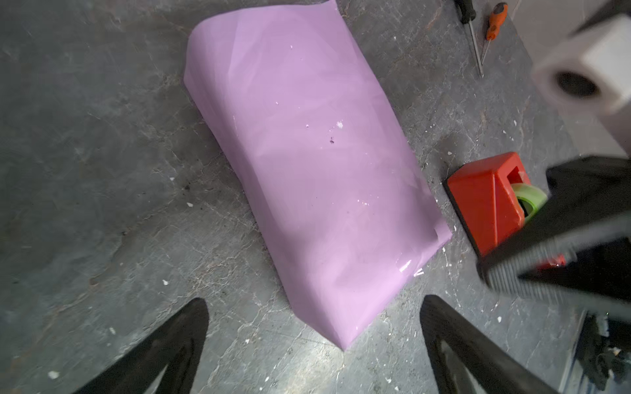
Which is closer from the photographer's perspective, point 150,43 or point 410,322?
point 150,43

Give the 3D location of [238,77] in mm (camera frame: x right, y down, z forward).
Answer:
(-47, -63, 137)

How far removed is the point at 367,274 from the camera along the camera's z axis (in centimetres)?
14.9

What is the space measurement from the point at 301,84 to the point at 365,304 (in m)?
0.144

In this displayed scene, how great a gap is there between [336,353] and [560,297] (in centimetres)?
17.2

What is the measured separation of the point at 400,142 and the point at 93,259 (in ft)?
0.804

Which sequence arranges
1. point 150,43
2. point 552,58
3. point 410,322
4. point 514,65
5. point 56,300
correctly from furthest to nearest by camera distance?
point 514,65 > point 410,322 > point 150,43 > point 56,300 > point 552,58

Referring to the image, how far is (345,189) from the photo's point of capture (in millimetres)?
155

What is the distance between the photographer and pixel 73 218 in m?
0.156

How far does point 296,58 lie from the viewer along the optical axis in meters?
0.152

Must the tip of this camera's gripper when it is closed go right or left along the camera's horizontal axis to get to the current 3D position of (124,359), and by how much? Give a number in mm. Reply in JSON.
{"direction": "left", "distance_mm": 53}

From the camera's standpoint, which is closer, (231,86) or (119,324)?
(231,86)

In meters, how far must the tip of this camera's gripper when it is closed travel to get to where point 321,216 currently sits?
0.061

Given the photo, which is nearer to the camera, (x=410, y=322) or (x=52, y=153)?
(x=52, y=153)

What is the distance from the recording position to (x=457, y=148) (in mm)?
335

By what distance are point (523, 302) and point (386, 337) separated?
258mm

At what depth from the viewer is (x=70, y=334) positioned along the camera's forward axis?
14.6cm

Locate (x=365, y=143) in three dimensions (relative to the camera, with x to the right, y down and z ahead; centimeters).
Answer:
(3.8, -3.1, 16.8)

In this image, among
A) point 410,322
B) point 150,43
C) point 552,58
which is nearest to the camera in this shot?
point 552,58

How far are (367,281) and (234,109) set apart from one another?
0.135 meters

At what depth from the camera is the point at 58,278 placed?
0.148 meters

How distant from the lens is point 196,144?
19.6 centimetres

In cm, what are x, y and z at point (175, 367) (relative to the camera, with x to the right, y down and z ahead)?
(-5.0, 6.1, 8.0)

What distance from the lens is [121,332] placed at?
15.6 centimetres

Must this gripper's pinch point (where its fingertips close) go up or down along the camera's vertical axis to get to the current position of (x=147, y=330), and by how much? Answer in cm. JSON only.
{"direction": "down", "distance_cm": 4.7}

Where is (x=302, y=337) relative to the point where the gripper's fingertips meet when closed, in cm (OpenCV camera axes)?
(-1.1, 7.8, 10.8)

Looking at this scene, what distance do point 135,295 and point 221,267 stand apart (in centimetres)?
5.9
